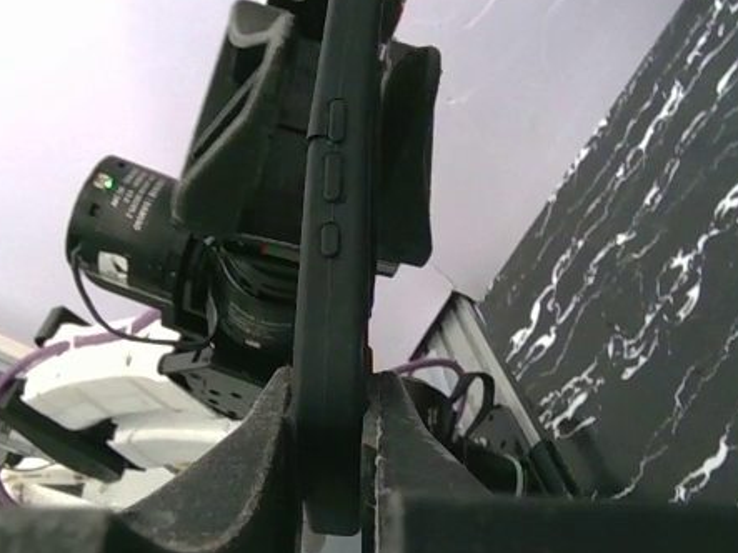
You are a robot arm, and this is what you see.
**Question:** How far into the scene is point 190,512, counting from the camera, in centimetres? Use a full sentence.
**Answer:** Point 190,512 appears at a camera distance of 7.6 centimetres.

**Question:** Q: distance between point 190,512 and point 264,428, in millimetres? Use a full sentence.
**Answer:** A straight line from point 190,512 to point 264,428 would be 32 millimetres long.

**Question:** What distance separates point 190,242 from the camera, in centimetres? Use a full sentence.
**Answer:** From the lens, point 190,242 is about 32.3 centimetres away.

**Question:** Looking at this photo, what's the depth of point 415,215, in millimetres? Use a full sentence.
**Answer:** From the viewpoint of this photo, point 415,215 is 218 millimetres away.

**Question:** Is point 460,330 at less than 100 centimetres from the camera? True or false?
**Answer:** True.

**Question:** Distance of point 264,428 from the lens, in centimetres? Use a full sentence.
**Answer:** The distance from the camera to point 264,428 is 10.7 centimetres.

